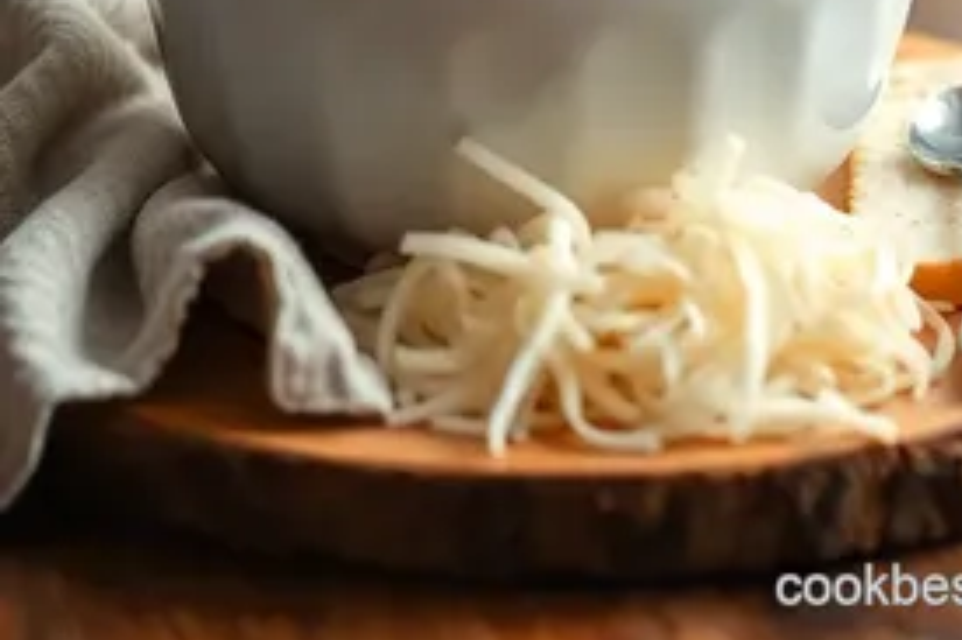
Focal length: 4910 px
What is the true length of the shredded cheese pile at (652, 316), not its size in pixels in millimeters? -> 116 millimetres
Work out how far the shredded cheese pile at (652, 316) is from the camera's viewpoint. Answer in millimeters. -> 952 millimetres
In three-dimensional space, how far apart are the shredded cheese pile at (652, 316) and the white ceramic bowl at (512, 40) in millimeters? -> 60 millimetres
